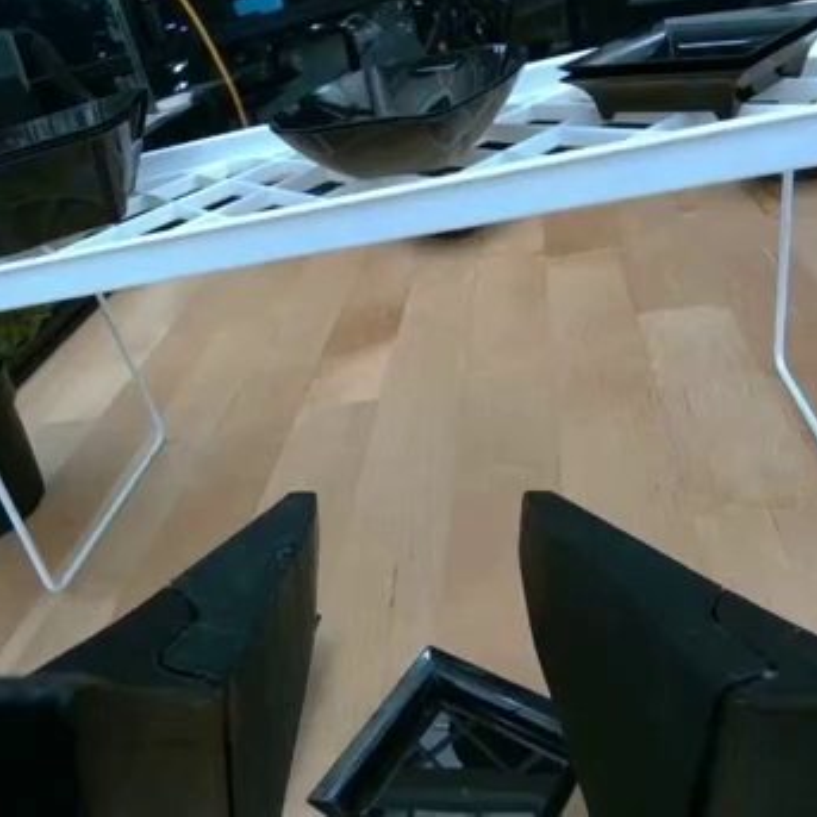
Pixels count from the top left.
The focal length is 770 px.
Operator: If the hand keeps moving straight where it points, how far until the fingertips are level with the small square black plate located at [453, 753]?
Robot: 8 centimeters
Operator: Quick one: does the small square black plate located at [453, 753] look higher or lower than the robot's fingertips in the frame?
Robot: lower
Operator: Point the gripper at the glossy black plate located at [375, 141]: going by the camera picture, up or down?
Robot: up
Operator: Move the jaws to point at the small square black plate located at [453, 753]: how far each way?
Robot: 2 centimeters to the right, 12 centimeters down
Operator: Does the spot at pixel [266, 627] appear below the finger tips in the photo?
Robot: yes
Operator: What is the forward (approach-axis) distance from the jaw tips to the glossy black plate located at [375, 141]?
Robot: 15 centimeters
